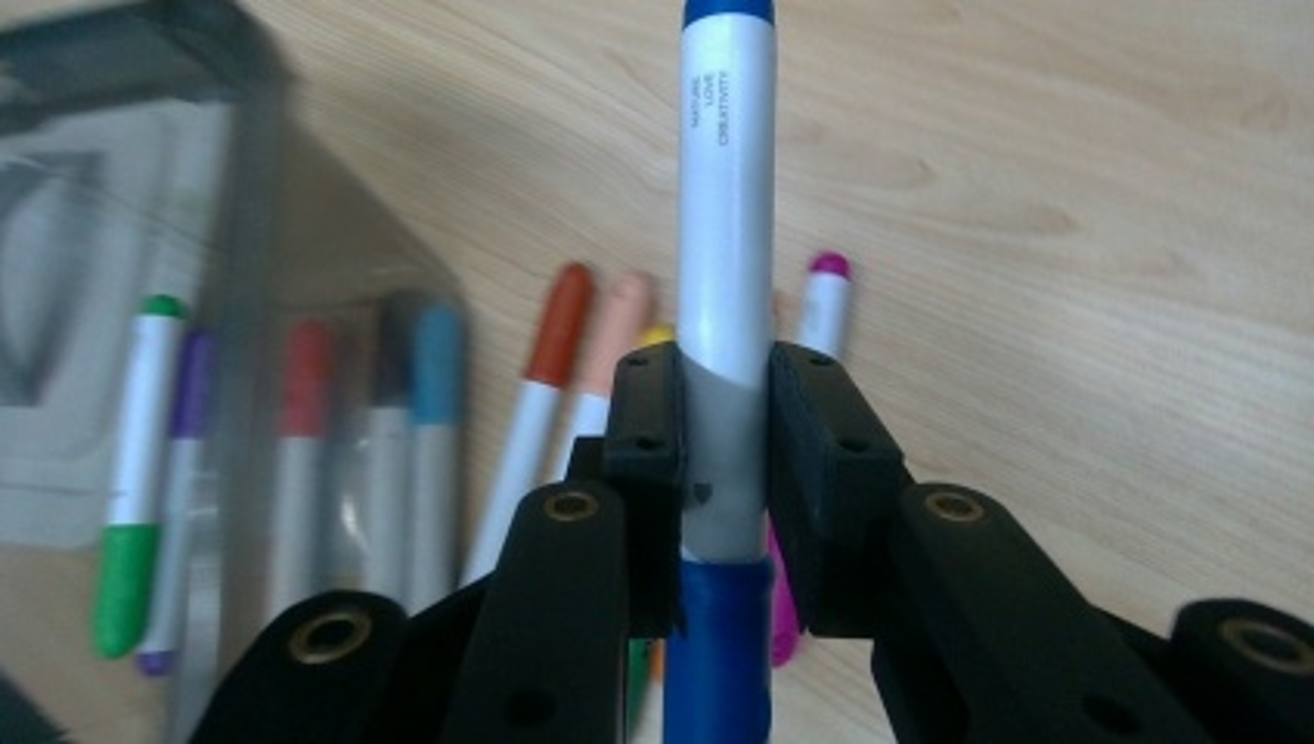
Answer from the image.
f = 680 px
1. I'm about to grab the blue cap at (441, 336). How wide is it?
Around 18 mm.
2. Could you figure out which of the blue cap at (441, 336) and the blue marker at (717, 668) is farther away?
The blue cap.
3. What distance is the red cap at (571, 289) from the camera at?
Around 248 mm.
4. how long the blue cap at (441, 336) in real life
Around 45 mm.
